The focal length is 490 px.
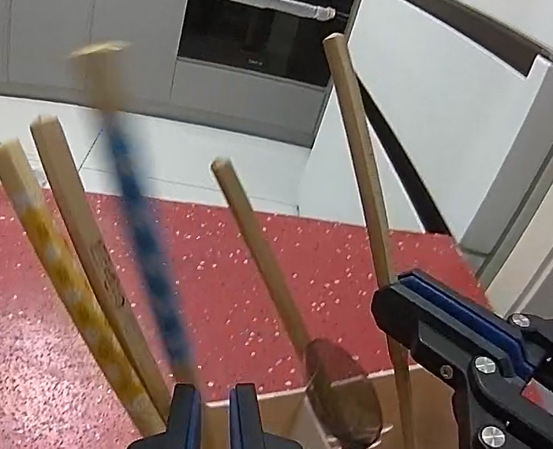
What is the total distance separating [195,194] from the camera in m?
1.521

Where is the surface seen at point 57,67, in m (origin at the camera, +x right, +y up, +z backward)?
(-0.835, 0.638, -1.710)

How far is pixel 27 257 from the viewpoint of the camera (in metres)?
0.361

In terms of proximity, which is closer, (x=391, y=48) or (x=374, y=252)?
(x=374, y=252)

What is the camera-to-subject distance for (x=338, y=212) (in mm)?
1142

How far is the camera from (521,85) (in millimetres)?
524

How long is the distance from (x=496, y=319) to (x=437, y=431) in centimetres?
8.9

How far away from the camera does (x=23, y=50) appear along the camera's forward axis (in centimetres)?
164.9

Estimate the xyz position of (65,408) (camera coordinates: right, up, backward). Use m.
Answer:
(-0.129, -0.113, -0.265)

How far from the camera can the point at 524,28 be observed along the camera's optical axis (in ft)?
1.699

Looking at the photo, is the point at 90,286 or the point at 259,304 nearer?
the point at 90,286

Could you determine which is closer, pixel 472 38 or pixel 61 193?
pixel 61 193

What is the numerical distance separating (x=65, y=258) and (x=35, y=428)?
200 mm

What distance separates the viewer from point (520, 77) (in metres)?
0.525

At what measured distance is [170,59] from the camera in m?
1.739

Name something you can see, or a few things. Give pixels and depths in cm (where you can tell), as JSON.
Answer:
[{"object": "wooden spoon", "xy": [341, 398], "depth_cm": 16.3}, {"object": "blue-patterned chopstick", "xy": [144, 240]}, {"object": "yellow-patterned chopstick", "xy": [73, 287], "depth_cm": 11.1}]

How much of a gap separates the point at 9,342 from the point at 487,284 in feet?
1.803

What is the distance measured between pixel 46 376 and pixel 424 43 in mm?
803
